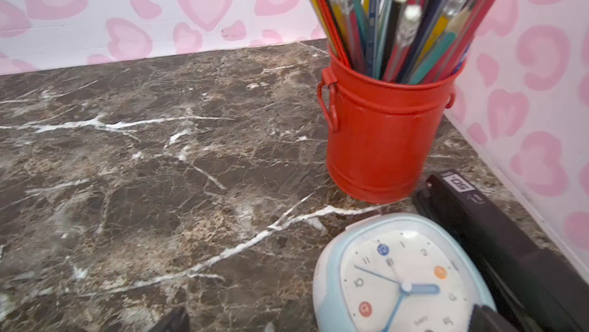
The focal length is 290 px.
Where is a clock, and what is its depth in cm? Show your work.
Position in the image: (399, 286)
Edges: (314, 304), (494, 304)
Size in pixels = 494 - 314 = 180 px
True size ≈ 10.3 cm
Depth = focal length · true size / size in pixels = 290 · 10.3 / 180 = 16.6 cm
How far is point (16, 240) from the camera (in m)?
0.216
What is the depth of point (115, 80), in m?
0.362
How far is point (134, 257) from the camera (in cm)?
21.0
